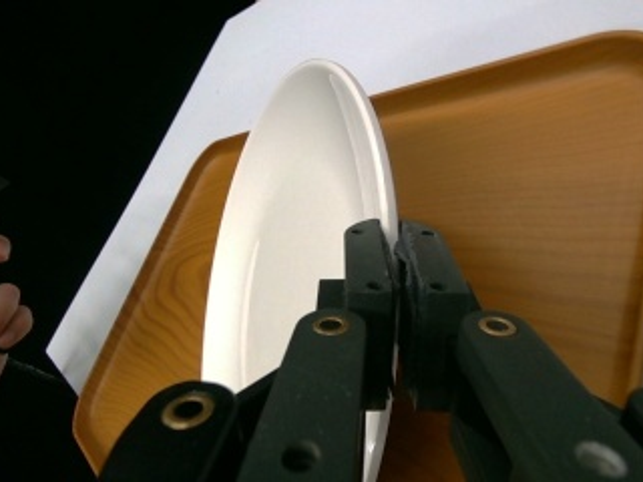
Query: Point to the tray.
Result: (531, 169)
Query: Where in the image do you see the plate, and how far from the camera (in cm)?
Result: (296, 201), 21.8 centimetres
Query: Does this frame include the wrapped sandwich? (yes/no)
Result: no
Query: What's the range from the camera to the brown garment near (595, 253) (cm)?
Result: This image doesn't seem to have a brown garment in it.
